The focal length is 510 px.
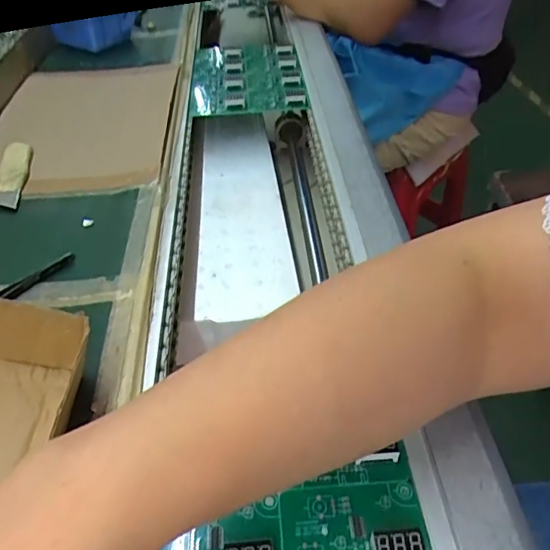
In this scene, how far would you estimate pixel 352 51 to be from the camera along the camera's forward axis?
1.00 m

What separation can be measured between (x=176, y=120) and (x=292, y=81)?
18.0cm

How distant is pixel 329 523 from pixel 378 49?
3.037 ft

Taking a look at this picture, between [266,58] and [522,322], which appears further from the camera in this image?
[266,58]

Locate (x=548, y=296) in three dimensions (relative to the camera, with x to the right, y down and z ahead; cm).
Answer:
(11.3, 0.9, 21.1)

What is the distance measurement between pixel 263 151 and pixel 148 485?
52.7cm

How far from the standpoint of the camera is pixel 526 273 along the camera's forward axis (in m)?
0.22

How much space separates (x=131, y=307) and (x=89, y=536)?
216mm

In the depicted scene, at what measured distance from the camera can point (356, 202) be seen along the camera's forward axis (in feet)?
1.43

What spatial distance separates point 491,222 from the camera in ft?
0.81

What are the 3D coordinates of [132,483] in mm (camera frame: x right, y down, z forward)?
(-42, 61, 150)

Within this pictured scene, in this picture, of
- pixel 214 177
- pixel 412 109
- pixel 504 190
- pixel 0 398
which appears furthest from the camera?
pixel 504 190

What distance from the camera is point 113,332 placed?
0.33m

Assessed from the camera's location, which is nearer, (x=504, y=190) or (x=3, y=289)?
(x=3, y=289)

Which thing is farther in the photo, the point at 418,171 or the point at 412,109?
the point at 418,171

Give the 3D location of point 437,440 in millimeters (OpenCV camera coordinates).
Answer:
(86, 88, 272)

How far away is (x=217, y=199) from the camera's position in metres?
0.55

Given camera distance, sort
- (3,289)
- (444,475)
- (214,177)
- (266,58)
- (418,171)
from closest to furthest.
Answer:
(444,475), (3,289), (214,177), (266,58), (418,171)

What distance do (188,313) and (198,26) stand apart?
62.8 cm

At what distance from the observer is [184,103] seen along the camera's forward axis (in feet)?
2.01

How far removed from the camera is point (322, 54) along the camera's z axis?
770 millimetres

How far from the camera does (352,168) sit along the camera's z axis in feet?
1.56

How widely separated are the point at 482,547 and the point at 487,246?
0.14m
